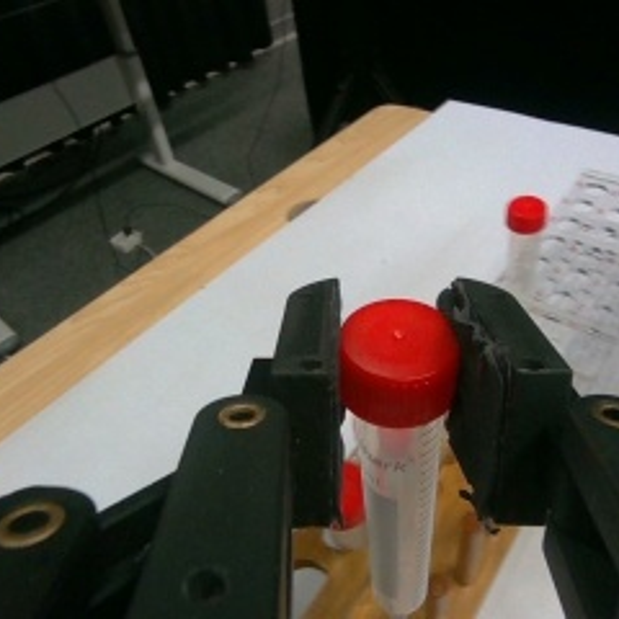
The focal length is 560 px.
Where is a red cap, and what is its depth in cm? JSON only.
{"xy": [398, 341], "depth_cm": 8.4}
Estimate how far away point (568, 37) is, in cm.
105.5
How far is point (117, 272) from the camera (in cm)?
153.8
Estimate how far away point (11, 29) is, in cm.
169.1
